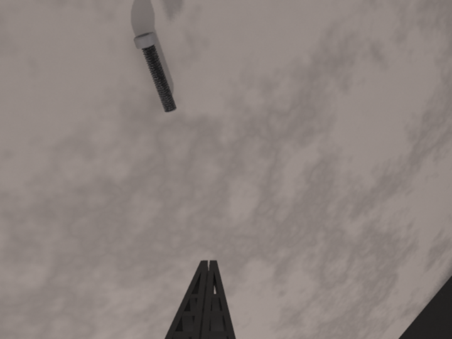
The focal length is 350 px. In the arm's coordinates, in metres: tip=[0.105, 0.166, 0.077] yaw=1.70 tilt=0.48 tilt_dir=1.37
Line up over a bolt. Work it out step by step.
Bolt: at (156, 69)
Going straight down, the gripper lands at: (168, 204)
Gap right in the picture: about -0.001 m
Gap up in the picture: about 0.071 m
Picture right, in the arm's axes = (cos(yaw), sin(yaw)) = (cos(1.70), sin(1.70)) = (-0.129, 0.992)
Picture up, in the arm's axes = (-sin(yaw), cos(yaw)) = (-0.992, -0.129)
Move = gap right * picture right + gap up * picture up = -0.001 * (-0.129, 0.992) + 0.071 * (-0.992, -0.129) = (-0.070, -0.010) m
New position = tip + move = (0.105, 0.166) + (-0.070, -0.010) = (0.035, 0.156) m
Distance to move = sqrt((-0.070)^2 + (-0.010)^2) = 0.071 m
Lined up already (within 0.02 m)? 0.071 >= 0.02, so no
